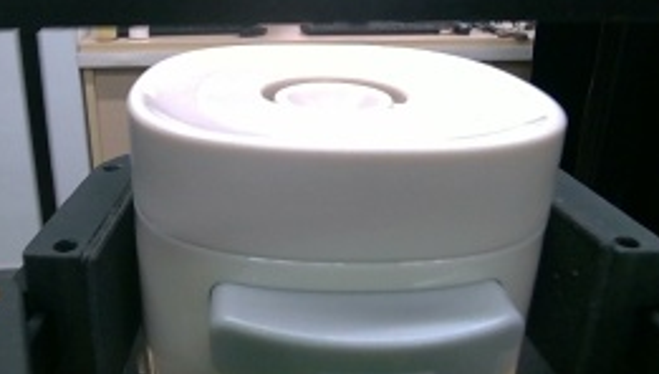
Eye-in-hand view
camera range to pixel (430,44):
5 feet
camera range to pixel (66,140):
5 feet
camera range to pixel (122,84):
5 feet
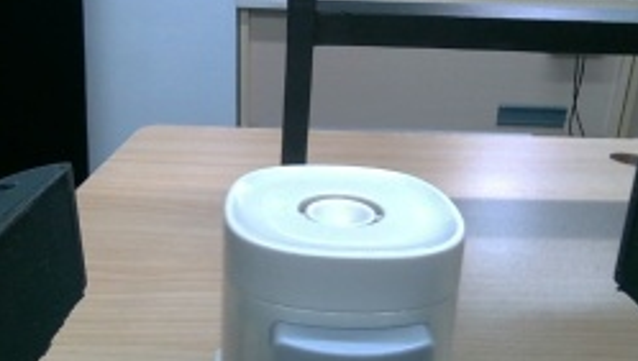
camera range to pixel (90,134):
5 feet
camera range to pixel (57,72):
5 feet
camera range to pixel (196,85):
5 feet
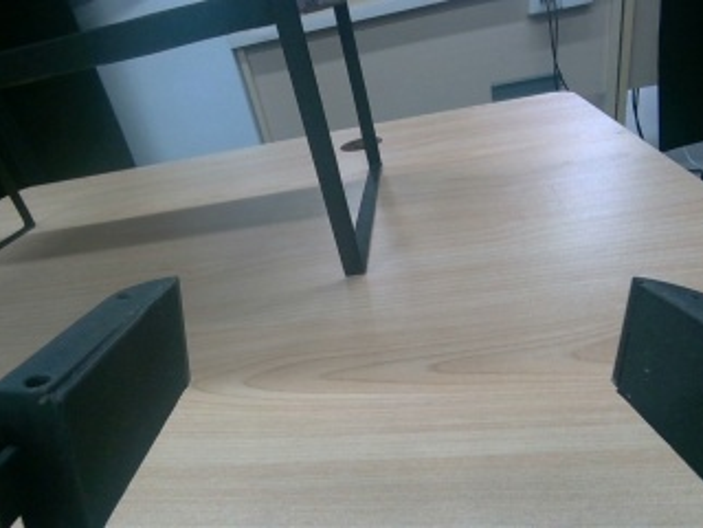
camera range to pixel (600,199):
1 foot
